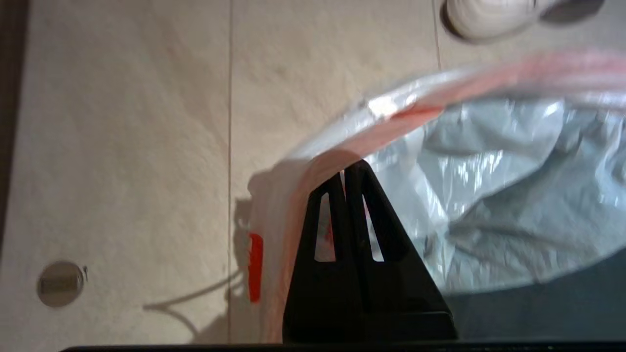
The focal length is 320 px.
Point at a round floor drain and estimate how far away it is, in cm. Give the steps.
Pixel: (60, 284)
Opposite edges: (59, 307), (62, 260)
Span in pixels = sqrt((62 - 59)**2 + (307 - 260)**2) = 47 px
Real span ~ 6.4 cm
Distance = focal length * real span / span in pixels = 320 * 6.4 / 47 = 43.6 cm
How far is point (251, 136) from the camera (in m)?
0.471
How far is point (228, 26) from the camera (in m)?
0.489
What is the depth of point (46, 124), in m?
0.478
